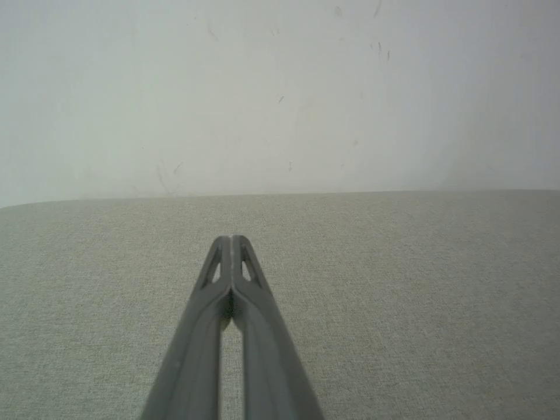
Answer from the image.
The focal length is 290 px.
From the surface at column 130, row 134 to the surface at column 22, row 109 it is 0.19 m.
The depth of the surface at column 300, row 130 is 0.56 m.
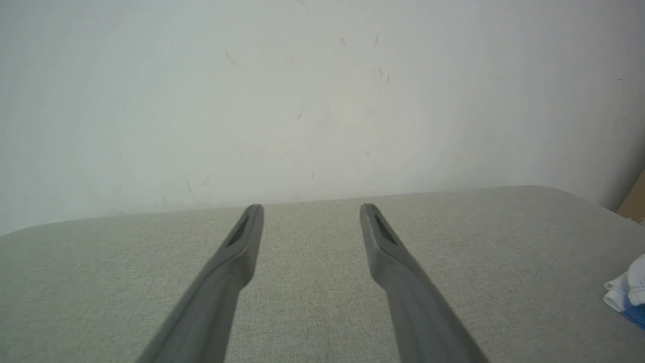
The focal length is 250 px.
From the surface at column 107, row 339 to the surface at column 588, row 137 it is 1.08 m.
The depth of the surface at column 544, row 50 is 0.54 m.
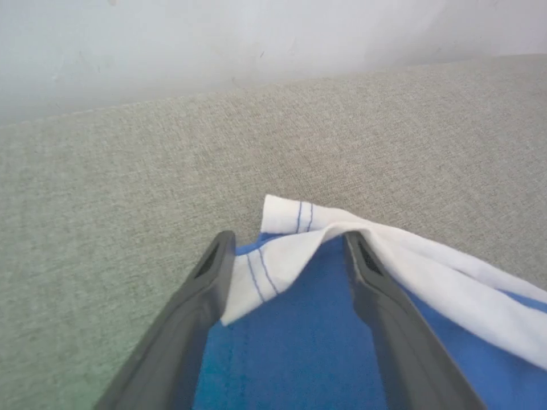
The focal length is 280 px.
From the surface at column 427, row 35 to the surface at column 233, row 199 it is 0.33 m.
The depth of the surface at column 44, row 261 is 0.11 m.
